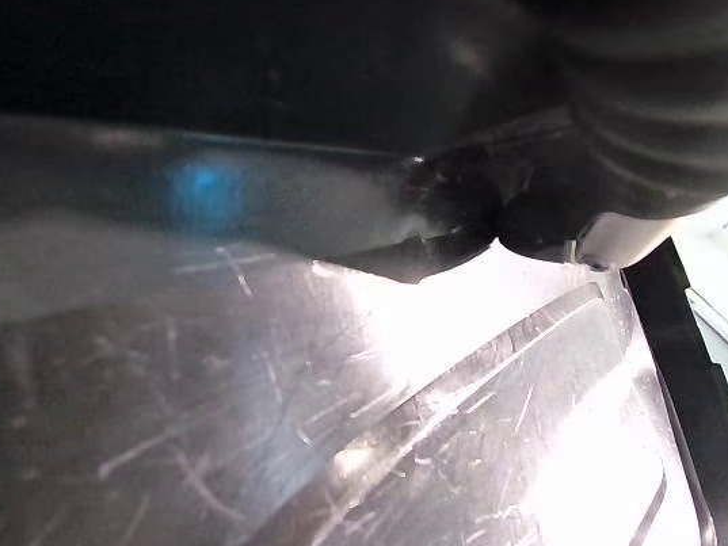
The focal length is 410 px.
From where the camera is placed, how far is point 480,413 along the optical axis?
93mm

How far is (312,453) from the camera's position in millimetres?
66

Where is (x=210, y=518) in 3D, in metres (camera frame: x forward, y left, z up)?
(0.056, 0.020, -0.033)

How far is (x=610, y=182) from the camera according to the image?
0.075 metres

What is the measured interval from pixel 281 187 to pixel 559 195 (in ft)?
0.208

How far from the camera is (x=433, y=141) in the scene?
88 millimetres

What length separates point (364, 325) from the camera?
0.080 meters

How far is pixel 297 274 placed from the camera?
0.074m

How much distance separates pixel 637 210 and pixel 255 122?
0.073m

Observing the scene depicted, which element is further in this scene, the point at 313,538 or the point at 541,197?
the point at 541,197

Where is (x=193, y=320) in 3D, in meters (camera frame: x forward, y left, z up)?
(0.061, 0.025, -0.007)

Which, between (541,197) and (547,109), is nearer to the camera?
(547,109)

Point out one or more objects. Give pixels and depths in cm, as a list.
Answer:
- scratched black housing (343,469): 6.8 cm

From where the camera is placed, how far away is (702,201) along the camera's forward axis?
0.216 feet

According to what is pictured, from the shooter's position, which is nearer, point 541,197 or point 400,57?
point 400,57

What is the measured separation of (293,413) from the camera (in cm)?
6.6
